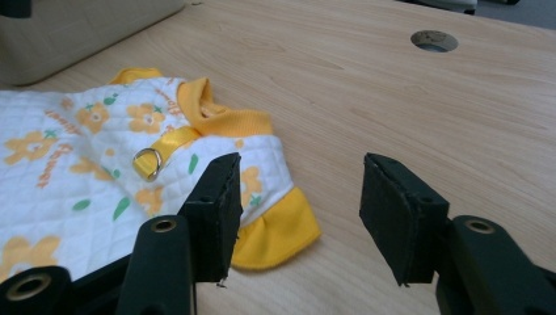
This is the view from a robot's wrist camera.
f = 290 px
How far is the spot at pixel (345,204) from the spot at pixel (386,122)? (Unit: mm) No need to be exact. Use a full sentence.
The distance separating the spot at pixel (345,204) and the spot at pixel (386,122) is roughly 89 mm.
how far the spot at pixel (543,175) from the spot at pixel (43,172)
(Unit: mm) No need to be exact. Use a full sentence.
The direct distance between the spot at pixel (543,175) and the spot at pixel (43,172) works out to 309 mm.
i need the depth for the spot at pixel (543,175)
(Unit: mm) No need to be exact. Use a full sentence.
From where the picture was taken, the spot at pixel (543,175) is about 197 mm away.
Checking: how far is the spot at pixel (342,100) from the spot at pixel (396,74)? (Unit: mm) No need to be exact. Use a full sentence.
The actual distance between the spot at pixel (342,100) and the spot at pixel (396,74) is close to 70 mm.
